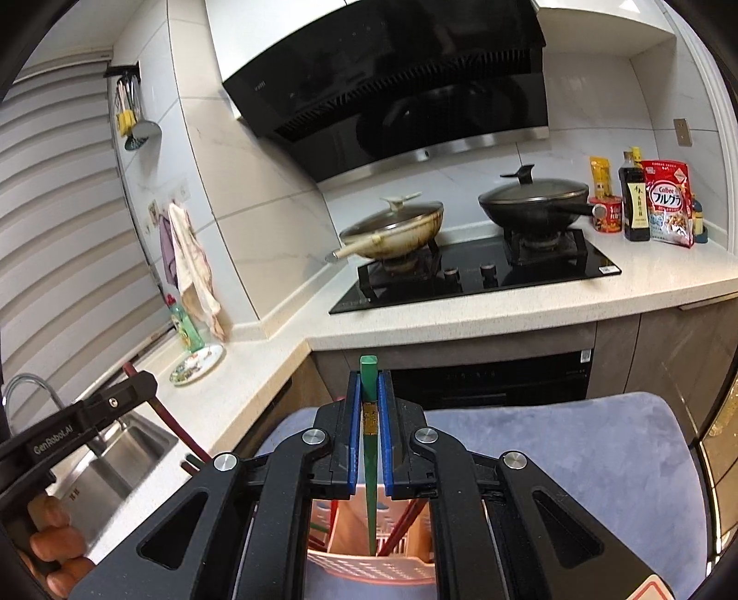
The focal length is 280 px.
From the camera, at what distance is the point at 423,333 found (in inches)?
22.99

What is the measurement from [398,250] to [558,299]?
1.395 feet

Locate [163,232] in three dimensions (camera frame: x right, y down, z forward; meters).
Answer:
(-0.633, -0.238, 0.684)

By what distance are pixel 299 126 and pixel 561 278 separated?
883 mm

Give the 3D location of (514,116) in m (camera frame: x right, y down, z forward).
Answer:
(0.459, -0.617, 0.670)

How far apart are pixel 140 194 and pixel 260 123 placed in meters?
0.493

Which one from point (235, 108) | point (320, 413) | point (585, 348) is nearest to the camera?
point (320, 413)

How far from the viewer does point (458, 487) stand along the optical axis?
0.057 metres

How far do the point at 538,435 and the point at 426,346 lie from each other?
0.324m

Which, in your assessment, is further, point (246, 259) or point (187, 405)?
point (246, 259)

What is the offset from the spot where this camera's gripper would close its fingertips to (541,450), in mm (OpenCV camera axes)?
(226, 150, 168)

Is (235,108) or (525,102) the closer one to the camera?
(525,102)

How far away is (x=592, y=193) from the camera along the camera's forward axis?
75.5 cm

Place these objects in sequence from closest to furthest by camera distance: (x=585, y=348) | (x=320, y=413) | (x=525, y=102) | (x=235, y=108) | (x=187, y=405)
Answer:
(x=320, y=413) < (x=585, y=348) < (x=187, y=405) < (x=525, y=102) < (x=235, y=108)

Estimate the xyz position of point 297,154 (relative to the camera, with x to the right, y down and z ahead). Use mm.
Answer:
(-270, -570, 913)

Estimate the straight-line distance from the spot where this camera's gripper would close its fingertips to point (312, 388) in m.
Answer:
0.621

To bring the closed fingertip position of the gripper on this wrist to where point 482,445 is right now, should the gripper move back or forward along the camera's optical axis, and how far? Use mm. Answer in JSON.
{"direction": "forward", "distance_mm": 217}

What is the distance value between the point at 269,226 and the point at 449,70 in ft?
2.370

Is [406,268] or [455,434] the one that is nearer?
[455,434]

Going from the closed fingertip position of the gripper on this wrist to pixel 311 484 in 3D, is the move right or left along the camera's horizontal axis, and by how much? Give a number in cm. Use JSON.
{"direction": "left", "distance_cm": 1.7}

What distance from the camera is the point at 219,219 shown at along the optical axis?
65.1 cm

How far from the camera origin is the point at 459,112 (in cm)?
71.1

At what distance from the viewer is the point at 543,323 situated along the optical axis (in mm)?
483

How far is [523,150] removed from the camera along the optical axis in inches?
31.19

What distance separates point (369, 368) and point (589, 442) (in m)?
0.365

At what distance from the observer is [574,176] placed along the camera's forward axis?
759 millimetres

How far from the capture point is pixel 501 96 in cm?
62.1
